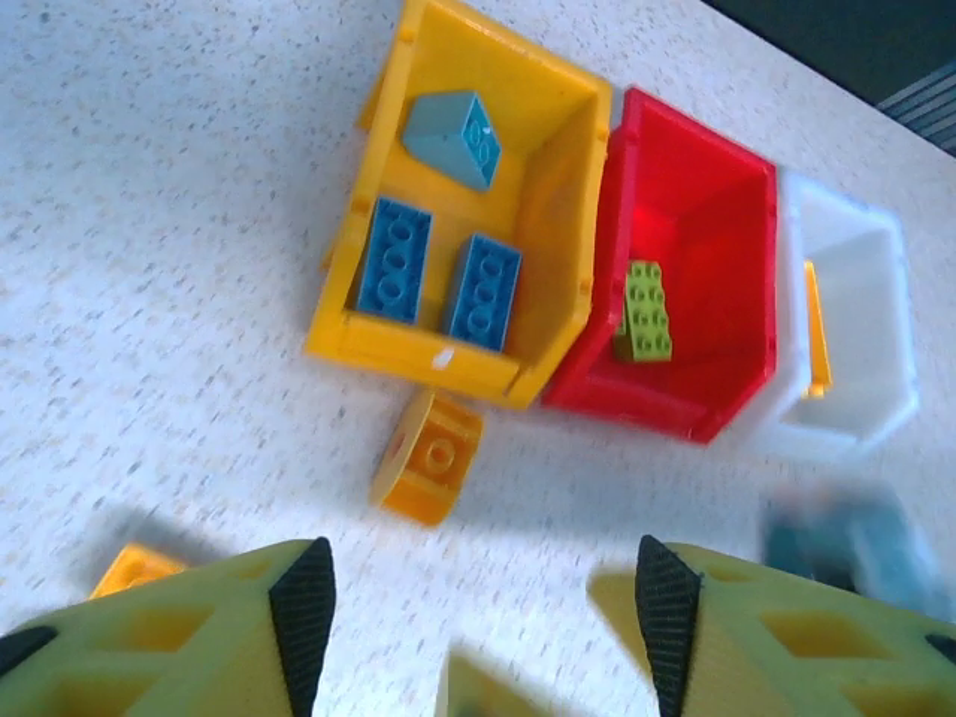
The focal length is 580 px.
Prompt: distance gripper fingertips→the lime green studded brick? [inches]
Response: 11.7 inches

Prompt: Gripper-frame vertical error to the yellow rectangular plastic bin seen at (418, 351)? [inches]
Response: 2.0 inches down

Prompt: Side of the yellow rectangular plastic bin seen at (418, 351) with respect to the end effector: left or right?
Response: left

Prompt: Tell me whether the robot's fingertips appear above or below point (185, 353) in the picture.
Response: below

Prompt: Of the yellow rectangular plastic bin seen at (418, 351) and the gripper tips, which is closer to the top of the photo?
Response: the yellow rectangular plastic bin seen at (418, 351)

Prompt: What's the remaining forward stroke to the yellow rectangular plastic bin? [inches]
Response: 7.2 inches

